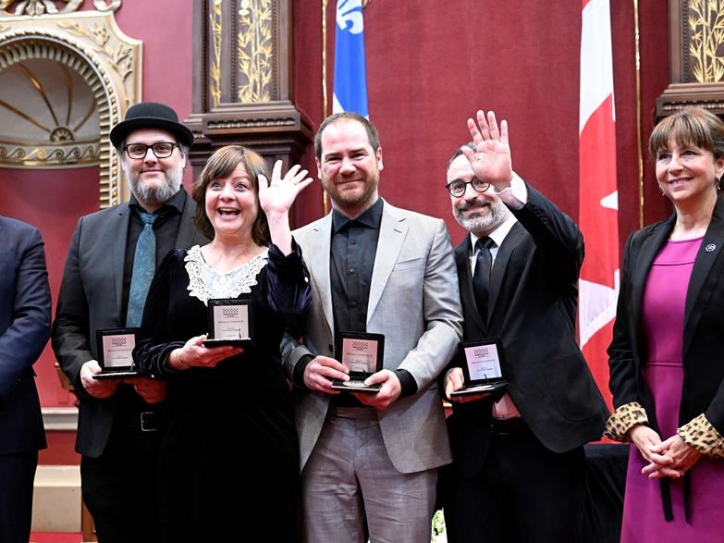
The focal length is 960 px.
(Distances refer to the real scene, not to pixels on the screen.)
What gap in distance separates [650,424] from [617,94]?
3.07 metres

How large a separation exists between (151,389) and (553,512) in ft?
3.61

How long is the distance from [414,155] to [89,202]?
2.30 meters

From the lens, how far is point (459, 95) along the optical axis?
17.2ft

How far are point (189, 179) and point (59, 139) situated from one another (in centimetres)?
138

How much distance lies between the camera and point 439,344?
8.24ft

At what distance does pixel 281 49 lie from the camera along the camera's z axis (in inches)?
200

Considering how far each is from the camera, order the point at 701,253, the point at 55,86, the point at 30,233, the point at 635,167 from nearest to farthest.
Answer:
the point at 701,253
the point at 30,233
the point at 635,167
the point at 55,86

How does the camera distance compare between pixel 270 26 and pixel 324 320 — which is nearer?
pixel 324 320

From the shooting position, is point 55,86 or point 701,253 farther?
point 55,86

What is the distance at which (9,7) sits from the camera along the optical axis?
18.9 ft

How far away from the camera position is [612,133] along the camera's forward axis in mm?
4620

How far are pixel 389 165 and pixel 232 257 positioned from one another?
2.80 metres

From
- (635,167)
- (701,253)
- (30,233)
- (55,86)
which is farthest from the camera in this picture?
(55,86)

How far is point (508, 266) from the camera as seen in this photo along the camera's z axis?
2.63 metres

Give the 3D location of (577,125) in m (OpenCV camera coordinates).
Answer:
(1.14, -0.77, 5.14)

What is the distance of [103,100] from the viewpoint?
18.8 ft

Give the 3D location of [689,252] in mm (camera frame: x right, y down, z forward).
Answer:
(807, -45, 2409)

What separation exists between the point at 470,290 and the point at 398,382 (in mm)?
394

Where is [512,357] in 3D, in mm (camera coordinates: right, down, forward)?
(396, 227, 2546)

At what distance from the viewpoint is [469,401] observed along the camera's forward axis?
2.54 meters

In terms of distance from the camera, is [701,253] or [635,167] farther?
[635,167]

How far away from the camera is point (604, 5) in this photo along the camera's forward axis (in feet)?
15.3
